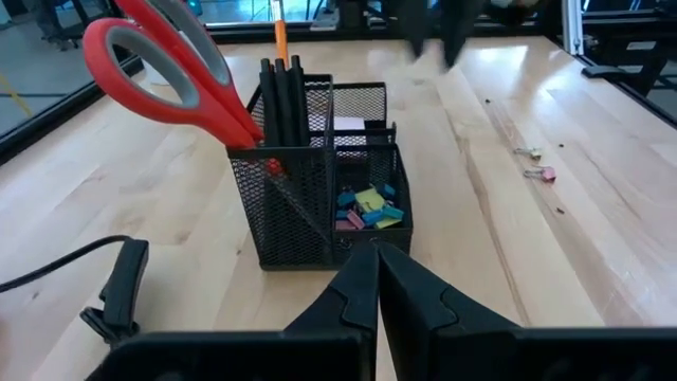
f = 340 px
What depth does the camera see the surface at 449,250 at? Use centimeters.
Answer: 25.5 centimeters
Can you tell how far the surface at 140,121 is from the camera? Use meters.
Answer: 0.446 meters
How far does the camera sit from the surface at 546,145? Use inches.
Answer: 14.0 inches
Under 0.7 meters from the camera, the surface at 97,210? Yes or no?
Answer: Yes
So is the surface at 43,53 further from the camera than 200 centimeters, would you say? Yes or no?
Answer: Yes
